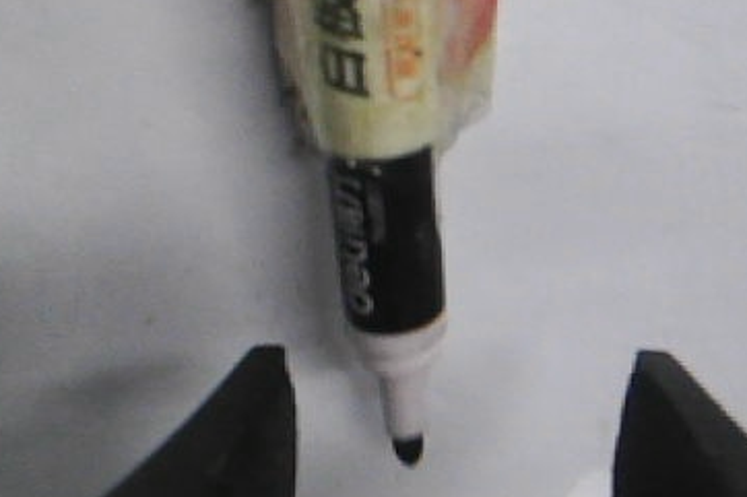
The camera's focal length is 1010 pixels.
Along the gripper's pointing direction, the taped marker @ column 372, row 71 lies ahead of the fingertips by 0.7 inches.
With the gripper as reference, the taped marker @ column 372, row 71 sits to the left.
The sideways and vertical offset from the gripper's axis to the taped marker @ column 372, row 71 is 0.4 inches left and 1.4 inches up.
